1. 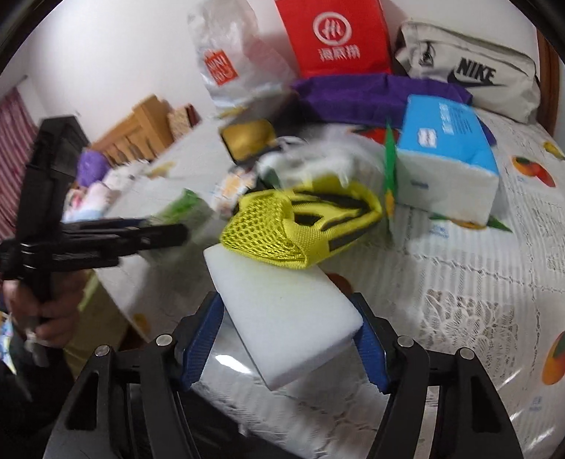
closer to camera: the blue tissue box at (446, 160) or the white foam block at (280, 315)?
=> The white foam block.
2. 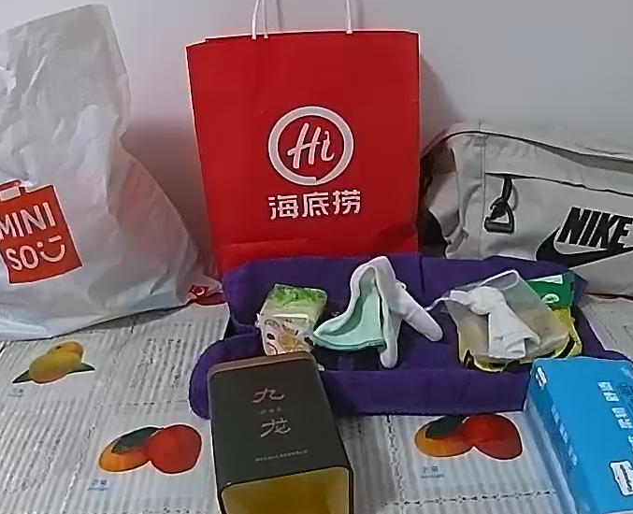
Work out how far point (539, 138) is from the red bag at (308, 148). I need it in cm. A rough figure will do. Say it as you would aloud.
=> Twenty-five centimetres.
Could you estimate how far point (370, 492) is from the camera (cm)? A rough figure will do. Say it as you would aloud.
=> Thirty-seven centimetres.
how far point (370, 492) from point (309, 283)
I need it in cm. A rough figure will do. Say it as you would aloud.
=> Twenty-seven centimetres.
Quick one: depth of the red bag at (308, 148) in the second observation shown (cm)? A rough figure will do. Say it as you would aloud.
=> Fifty-nine centimetres.
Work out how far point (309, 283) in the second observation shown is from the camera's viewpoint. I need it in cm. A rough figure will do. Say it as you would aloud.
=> Sixty centimetres.
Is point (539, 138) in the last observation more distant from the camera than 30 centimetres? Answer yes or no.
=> Yes.
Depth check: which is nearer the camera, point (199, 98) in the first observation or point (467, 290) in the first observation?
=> Point (467, 290) in the first observation.
